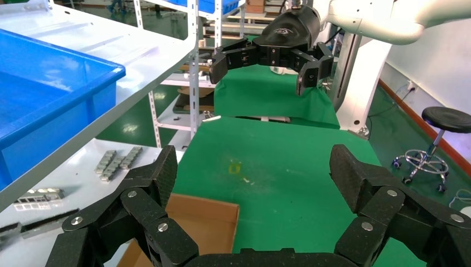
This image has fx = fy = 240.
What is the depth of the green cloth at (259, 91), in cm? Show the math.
True span ~ 63.4 cm
Edge pixels: (215, 87), (330, 100)
Apparent span = sqrt((330 - 215)**2 + (100 - 87)**2) = 116 px
Distance = focal length * true span / apparent span = 240 * 63.4 / 116 = 131.2 cm
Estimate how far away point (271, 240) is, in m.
0.505
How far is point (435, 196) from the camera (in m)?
1.796
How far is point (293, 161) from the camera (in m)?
0.723
